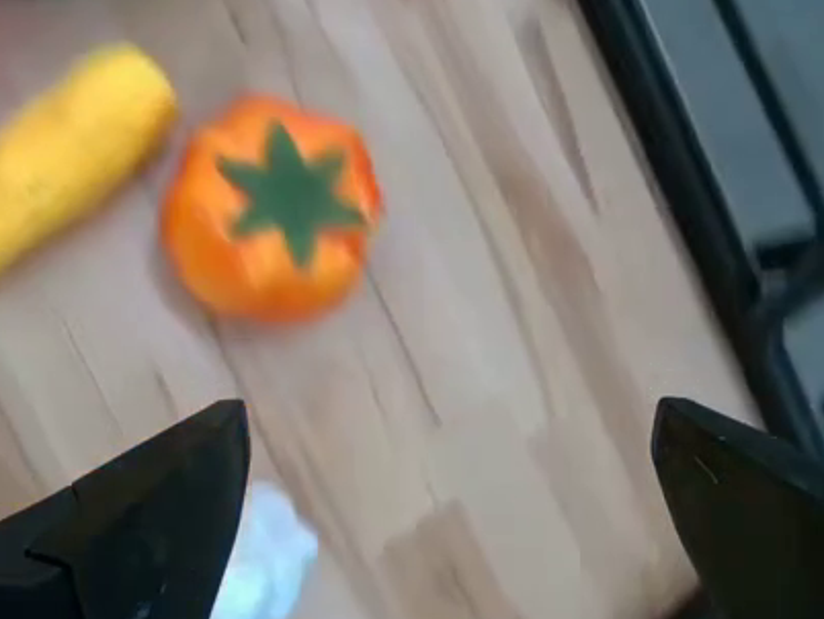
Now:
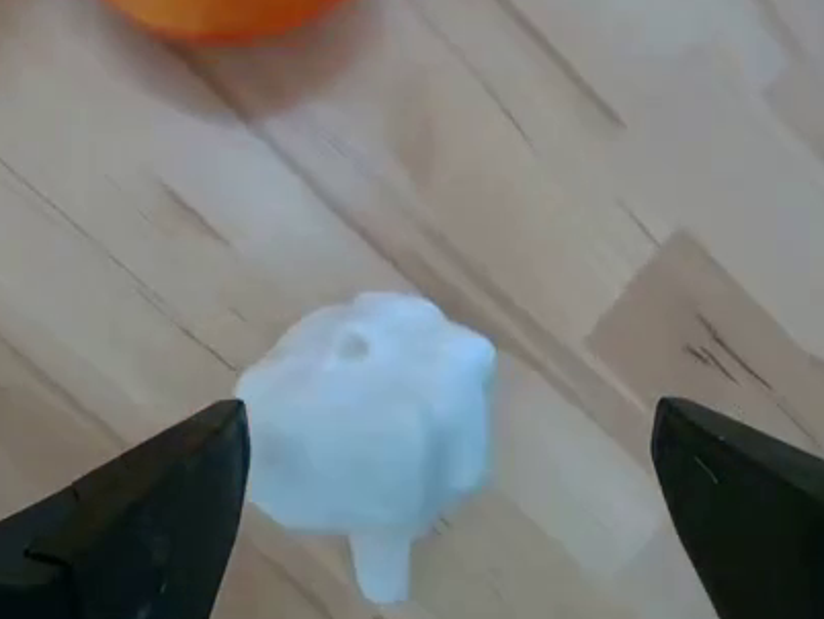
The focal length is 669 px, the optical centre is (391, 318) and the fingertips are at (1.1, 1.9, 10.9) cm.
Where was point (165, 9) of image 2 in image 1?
[211, 297]
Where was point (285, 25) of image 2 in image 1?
[269, 321]
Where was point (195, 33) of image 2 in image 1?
[220, 308]
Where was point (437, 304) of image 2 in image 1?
[293, 502]
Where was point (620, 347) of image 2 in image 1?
[397, 572]
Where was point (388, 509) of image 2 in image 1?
out of view
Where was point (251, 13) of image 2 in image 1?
[256, 317]
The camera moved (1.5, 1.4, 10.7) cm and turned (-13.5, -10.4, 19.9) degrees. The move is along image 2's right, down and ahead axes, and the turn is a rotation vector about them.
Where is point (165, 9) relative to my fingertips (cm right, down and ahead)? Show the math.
In image 1: (211, 297)
Lens distortion: small
With the camera's turn undone = (211, 297) rotated by (13.5, 10.4, -19.9) degrees = (308, 184)
Parallax in y = 184 − 9 = 175 px
Pixels from centre = 184 − 318 = -134 px
Depth = (focal length × move down − pixels from centre × move ahead) / parallax = (669 × 1.4 − (-134) × 10.7) / 175 = (936.6 − (-1433.8)) / 175 = 2370.4 / 175 = 13.5 cm
Right of the camera = (x − centre x) × depth / focal length = (165 − 391) × 13.5 / 669 = -4.6 cm
Down from the camera = (y − centre y) × depth / focal length = (9 − 318) × 13.5 / 669 = -6.2 cm
Offset = (right, down, depth) − fingertips = (-4.6, -6.2, 13.5) − (1.1, 1.9, 10.9) = (-5.7, -8.1, 2.6) cm
Is that point where the fingertips would close? no
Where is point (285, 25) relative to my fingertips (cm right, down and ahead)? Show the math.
In image 1: (269, 321)
Lens distortion: small
With the camera's turn undone = (269, 321) rotated by (13.5, 10.4, -19.9) degrees = (370, 186)
Parallax in y = 186 − 25 = 161 px
Pixels from centre = 186 − 318 = -132 px
Depth = (focal length × move down − pixels from centre × move ahead) / parallax = (669 × 1.4 − (-132) × 10.7) / 161 = (936.6 − (-1412.4)) / 161 = 2349 / 161 = 14.6 cm
Right of the camera = (x − centre x) × depth / focal length = (285 − 391) × 14.6 / 669 = -2.3 cm
Down from the camera = (y − centre y) × depth / focal length = (25 − 318) × 14.6 / 669 = -6.4 cm
Offset = (right, down, depth) − fingertips = (-2.3, -6.4, 14.6) − (1.1, 1.9, 10.9) = (-3.4, -8.3, 3.7) cm
Is that point where the fingertips would close? no
